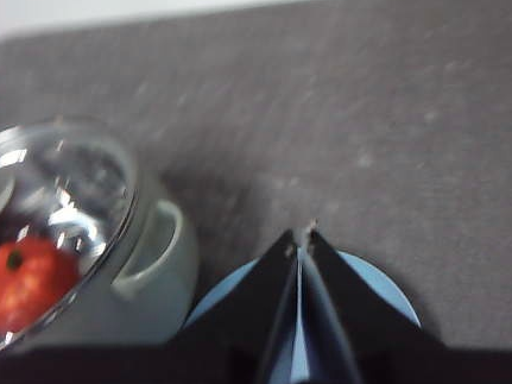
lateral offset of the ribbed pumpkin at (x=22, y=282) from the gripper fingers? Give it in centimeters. 20.9 to the left
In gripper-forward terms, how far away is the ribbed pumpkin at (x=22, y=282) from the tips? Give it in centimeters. 22.4
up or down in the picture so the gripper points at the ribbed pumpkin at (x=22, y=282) down
